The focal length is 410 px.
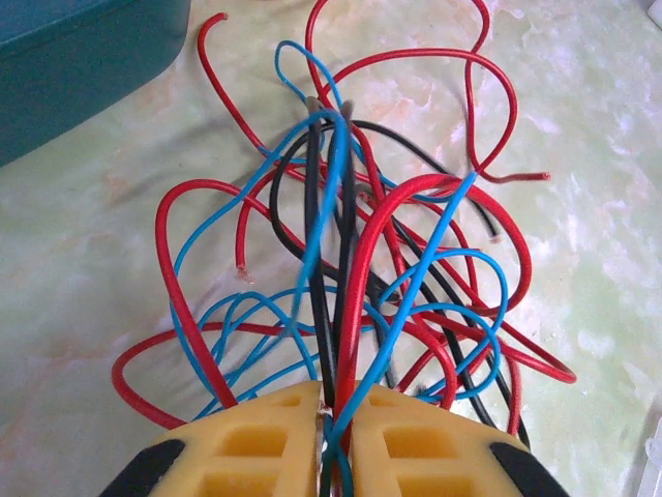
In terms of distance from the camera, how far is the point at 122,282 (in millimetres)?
150

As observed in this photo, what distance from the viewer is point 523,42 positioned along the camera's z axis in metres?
0.280

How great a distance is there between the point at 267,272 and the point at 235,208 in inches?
1.21

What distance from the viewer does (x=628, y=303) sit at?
0.765ft

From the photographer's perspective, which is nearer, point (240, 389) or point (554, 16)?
point (240, 389)

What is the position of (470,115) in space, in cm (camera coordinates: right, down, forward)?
(8.1, -7.8, 23.7)

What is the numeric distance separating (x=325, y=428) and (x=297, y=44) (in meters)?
0.197

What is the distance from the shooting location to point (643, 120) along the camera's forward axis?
0.298m

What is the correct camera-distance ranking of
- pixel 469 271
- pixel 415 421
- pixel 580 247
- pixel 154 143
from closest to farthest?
pixel 415 421 < pixel 154 143 < pixel 469 271 < pixel 580 247

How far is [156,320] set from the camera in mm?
149

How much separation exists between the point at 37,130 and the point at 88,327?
0.069 metres

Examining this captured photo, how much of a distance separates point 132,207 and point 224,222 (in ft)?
0.117

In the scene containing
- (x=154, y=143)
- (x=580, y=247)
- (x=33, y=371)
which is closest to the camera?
(x=33, y=371)

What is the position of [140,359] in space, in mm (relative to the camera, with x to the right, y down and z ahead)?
(-68, 40, 144)

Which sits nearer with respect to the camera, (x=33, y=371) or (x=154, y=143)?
(x=33, y=371)

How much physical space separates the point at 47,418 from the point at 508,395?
0.599 ft

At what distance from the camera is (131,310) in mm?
148

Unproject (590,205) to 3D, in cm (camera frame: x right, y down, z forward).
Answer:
(16.0, -2.6, 25.0)

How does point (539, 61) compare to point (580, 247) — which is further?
point (539, 61)

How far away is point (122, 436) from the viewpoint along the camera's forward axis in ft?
0.442

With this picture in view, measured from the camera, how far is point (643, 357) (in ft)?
0.735

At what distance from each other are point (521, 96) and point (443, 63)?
0.059 meters

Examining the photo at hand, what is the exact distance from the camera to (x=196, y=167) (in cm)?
17.3
